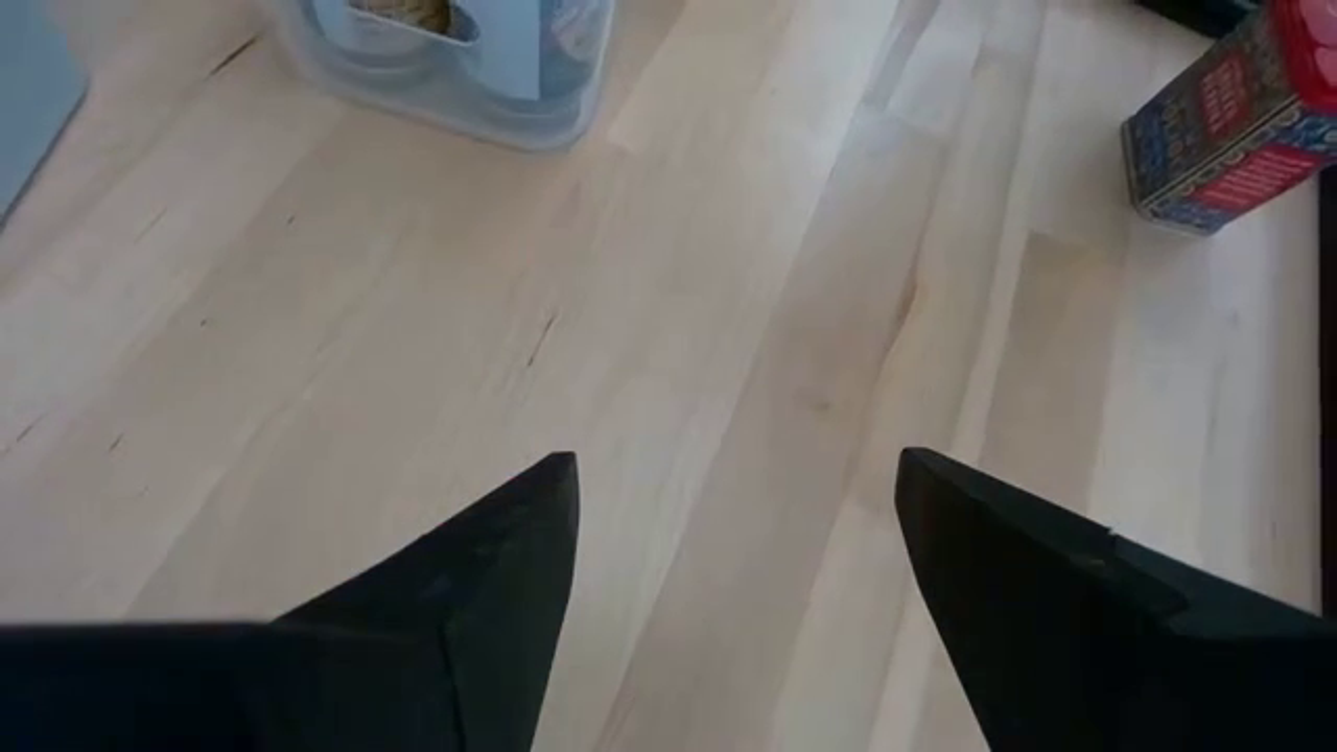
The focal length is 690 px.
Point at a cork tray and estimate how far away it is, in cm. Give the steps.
Location: (450, 74)
Opposite edges: (308, 75), (598, 75)
Apparent span = 598 − 308 = 290 px
Actual span ≈ 11.7 cm
Depth = focal length × actual span ÷ apparent span = 690 × 11.7 ÷ 290 = 27.8 cm
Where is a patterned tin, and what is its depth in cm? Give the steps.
Location: (1233, 126)
Opposite edges: (1206, 53), (1284, 191)
Apparent span = √((1284 − 1206)² + (191 − 53)²) = 159 px
Actual span ≈ 7.0 cm
Depth = focal length × actual span ÷ apparent span = 690 × 7.0 ÷ 159 = 30.4 cm
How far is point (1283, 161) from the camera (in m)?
0.28
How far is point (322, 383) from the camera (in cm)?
23.2
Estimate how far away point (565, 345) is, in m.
0.25
